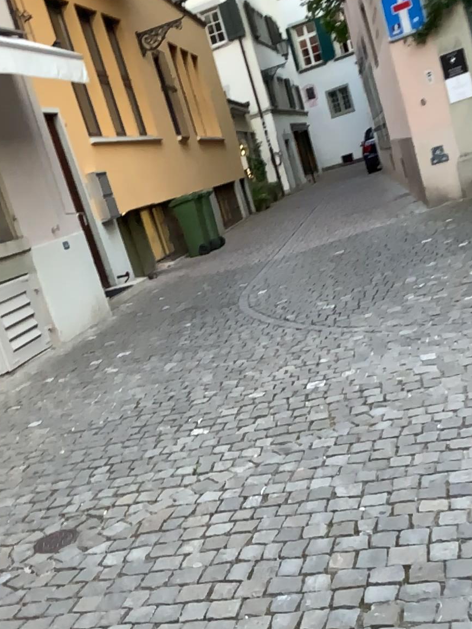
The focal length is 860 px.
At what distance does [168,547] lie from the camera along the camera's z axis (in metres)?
3.18

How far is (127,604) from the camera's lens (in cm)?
283

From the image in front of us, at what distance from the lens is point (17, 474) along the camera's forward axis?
4.49m

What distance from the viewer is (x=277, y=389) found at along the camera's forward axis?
473 cm

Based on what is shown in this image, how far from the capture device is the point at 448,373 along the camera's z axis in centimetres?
427

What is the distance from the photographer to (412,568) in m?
2.58

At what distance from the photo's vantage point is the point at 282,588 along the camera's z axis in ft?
8.77

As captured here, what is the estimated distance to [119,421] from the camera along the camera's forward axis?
4.91 m

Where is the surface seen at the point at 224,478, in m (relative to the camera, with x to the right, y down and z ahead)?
(-0.05, 0.70, 3.68)

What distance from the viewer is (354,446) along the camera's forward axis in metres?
3.66

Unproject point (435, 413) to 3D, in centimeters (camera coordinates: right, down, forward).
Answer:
(88, 44, 378)
